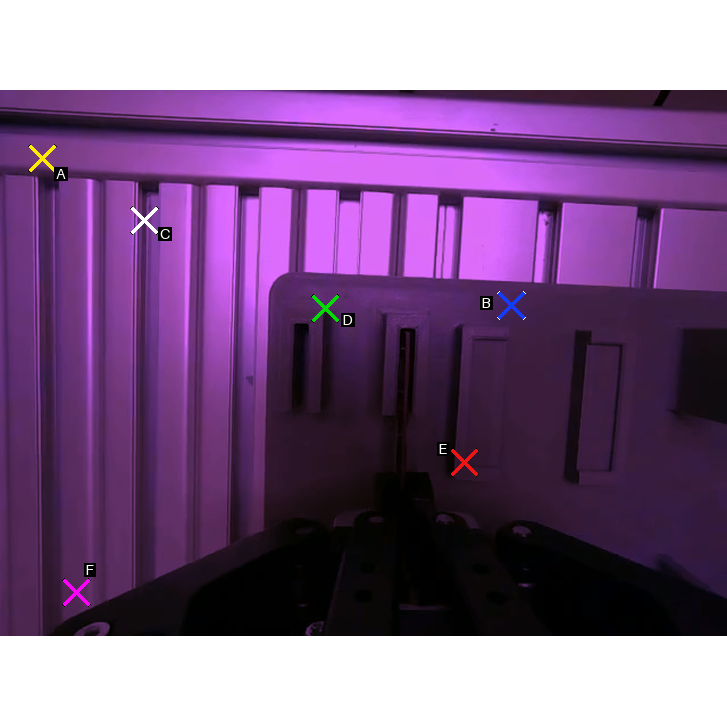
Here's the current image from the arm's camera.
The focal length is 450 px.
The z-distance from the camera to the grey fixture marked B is 17.0 cm.
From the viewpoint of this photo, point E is 16.9 cm away.
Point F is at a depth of 19.0 cm.
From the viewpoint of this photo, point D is 16.7 cm away.
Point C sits 17.9 cm from the camera.
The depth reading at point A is 17.4 cm.
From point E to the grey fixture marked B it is 6.2 cm.
